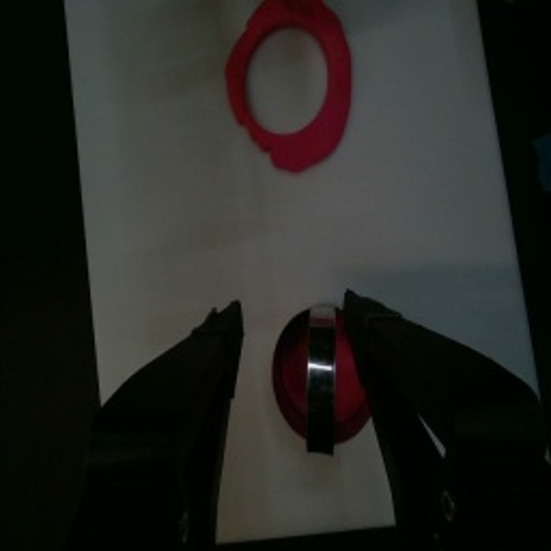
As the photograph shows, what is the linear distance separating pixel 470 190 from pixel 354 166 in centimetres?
6.9

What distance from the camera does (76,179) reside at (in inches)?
9.25

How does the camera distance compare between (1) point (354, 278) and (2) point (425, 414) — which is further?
(1) point (354, 278)

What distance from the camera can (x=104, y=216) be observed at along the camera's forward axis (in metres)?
0.231

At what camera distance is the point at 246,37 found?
220mm

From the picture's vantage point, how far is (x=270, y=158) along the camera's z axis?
0.711ft

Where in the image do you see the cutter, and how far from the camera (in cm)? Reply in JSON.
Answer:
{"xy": [319, 379], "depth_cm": 14.1}

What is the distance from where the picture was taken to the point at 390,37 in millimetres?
209

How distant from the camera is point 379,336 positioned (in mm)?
107

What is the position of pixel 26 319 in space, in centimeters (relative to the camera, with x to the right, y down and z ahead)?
(-17.7, 2.3, 23.8)

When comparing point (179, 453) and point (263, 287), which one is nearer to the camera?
point (179, 453)

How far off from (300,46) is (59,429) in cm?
25.2

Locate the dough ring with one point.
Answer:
(295, 91)

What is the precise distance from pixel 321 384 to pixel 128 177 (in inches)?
6.75

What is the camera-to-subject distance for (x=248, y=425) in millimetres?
210

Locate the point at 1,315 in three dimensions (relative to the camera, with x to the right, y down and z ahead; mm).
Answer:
(-199, 22, 242)

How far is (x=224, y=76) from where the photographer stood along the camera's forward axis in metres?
0.223

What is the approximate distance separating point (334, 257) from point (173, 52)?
15.1 cm
